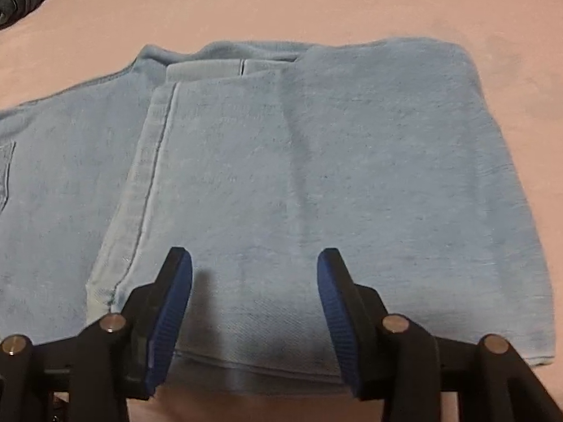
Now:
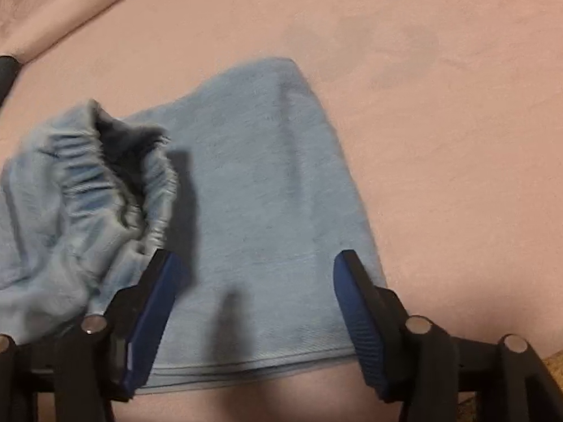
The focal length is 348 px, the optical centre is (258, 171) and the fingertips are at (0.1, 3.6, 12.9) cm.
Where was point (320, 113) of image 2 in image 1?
[494, 121]
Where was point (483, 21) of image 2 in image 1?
out of view
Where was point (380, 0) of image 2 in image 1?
[520, 32]
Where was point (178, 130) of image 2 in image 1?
[351, 79]
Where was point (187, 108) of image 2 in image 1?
[369, 58]
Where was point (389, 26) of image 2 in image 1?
[533, 61]
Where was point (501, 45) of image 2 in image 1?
out of view
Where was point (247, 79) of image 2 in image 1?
[439, 58]
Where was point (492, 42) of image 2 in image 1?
out of view
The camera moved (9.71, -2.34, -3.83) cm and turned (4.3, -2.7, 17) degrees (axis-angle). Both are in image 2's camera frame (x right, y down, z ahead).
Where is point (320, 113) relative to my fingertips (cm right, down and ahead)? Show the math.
In image 1: (494, 121)
Lens distortion: too large to triangulate
Estimated depth ≈ 21.0 cm
Right of the camera = (x - centre x) × depth / focal length = (320 - 258) × 21.0 / 348 = 3.7 cm
Down from the camera = (y - centre y) × depth / focal length = (113 - 171) × 21.0 / 348 = -3.5 cm
Offset = (right, down, depth) - fingertips = (3.7, -3.5, 21.0) - (0.1, 3.6, 12.9) = (3.6, -7.1, 8.1) cm
Between the fingers? no
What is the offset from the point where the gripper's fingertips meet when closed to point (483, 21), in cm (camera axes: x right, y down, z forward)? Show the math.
In image 1: out of view, so can't triangulate
Estimated depth ≈ 20.9 cm
Right of the camera ≈ 17.4 cm
Down from the camera ≈ -11.7 cm
Offset = (right, down, depth) - fingertips = (17.4, -11.7, 20.9) - (0.1, 3.6, 12.9) = (17.3, -15.3, 8.0) cm
Between the fingers? no
